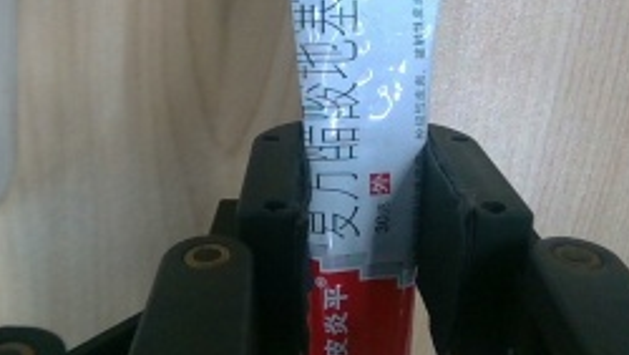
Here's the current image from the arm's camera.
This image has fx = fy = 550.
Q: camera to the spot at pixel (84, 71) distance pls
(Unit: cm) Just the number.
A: 13.3
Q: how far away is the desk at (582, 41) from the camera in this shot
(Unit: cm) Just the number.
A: 13.2
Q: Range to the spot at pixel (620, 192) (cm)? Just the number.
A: 14.3
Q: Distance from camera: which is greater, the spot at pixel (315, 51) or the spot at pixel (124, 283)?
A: spot at pixel (124, 283)
